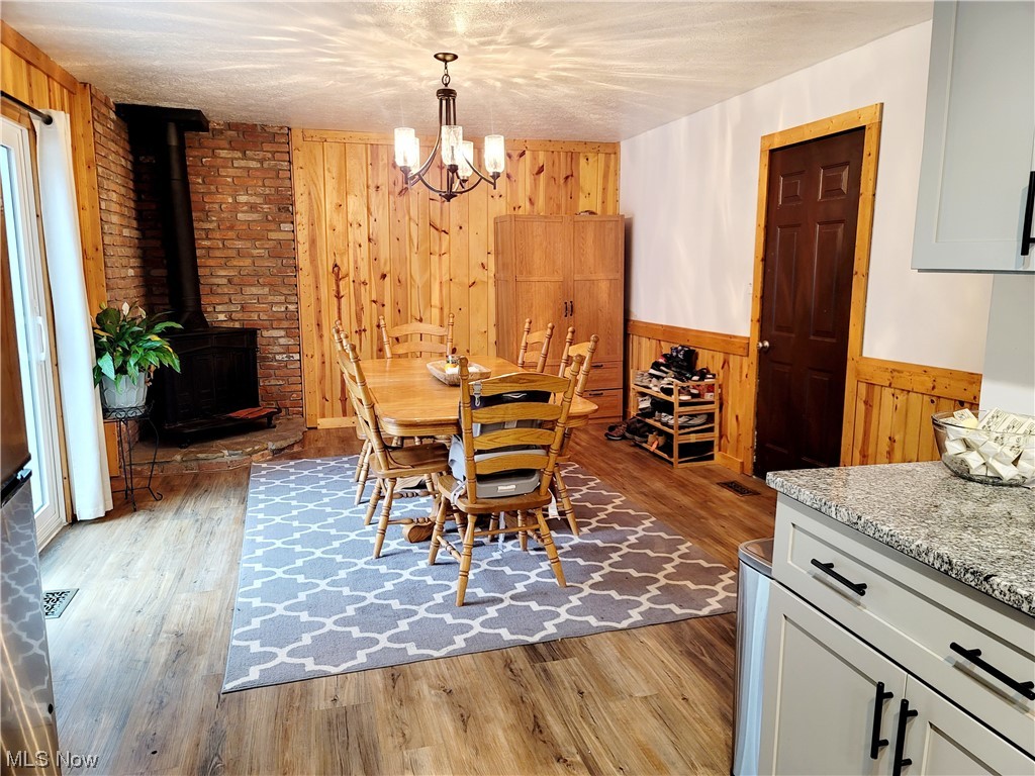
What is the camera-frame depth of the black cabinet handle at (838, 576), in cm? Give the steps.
Opposite edges: (812, 558), (866, 593)
Physical size across the view ≈ 12.6 cm
Size in the image = √((866 − 812)² + (593 − 558)²) = 64 px
Focal length ≈ 750 px
Depth = focal length × physical size / size in the image = 750 × 12.6 / 64 = 147.7 cm
